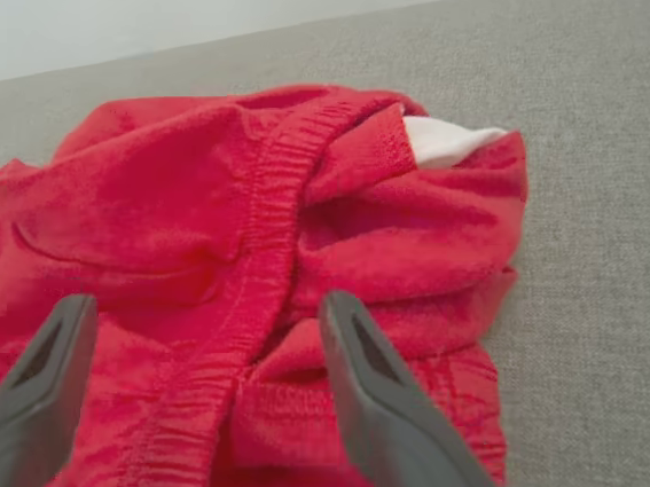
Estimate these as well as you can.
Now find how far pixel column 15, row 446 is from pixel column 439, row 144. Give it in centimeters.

about 12.9 cm

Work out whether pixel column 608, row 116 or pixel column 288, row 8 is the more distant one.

pixel column 288, row 8

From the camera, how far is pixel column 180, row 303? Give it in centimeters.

about 16.2 cm

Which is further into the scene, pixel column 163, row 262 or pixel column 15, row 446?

pixel column 163, row 262

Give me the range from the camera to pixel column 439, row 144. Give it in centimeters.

about 16.2 cm

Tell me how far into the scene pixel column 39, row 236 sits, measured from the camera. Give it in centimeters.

about 15.5 cm

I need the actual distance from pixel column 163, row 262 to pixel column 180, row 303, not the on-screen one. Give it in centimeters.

about 1.3 cm

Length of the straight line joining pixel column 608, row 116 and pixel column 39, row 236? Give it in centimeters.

about 21.4 cm

